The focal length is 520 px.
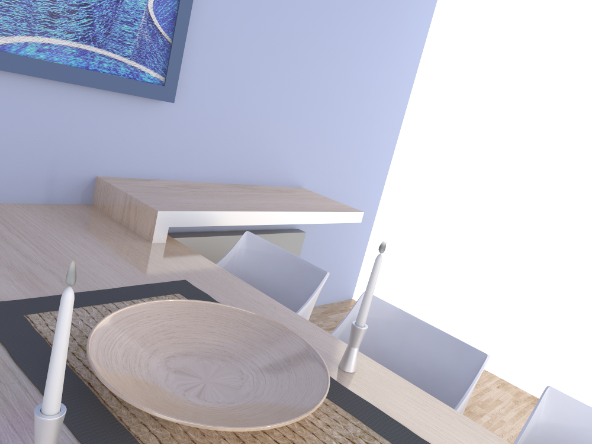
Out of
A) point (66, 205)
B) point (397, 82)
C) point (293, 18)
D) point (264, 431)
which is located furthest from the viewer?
point (397, 82)

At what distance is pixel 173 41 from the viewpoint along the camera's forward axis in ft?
6.96

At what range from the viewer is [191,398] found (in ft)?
3.36

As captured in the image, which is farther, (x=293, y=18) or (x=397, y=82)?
(x=397, y=82)

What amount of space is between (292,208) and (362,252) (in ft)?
4.93

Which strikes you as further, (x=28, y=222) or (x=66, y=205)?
(x=66, y=205)

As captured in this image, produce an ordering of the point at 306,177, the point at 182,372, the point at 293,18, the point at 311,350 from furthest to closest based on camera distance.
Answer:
the point at 306,177, the point at 293,18, the point at 311,350, the point at 182,372

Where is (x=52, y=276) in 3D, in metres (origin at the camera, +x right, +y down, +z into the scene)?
(-0.66, 0.15, 1.43)

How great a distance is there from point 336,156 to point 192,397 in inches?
94.4

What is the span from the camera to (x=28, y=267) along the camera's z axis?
56.9 inches

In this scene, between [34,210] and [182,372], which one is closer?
[182,372]

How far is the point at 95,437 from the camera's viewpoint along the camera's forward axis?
87 cm

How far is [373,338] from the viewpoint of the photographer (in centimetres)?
170

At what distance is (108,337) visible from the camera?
1.07 metres

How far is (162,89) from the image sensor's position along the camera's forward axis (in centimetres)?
215

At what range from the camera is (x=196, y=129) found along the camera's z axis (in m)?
2.43

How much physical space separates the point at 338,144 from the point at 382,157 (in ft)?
1.73

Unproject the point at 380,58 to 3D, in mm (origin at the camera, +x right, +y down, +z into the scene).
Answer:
(527, -1011, 3255)

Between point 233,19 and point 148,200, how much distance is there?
975 mm

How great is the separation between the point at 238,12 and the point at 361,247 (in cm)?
198

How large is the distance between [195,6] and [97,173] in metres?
0.82

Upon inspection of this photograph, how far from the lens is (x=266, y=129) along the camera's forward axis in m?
2.75

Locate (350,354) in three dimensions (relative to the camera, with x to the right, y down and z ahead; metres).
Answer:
(0.14, 0.33, 1.31)
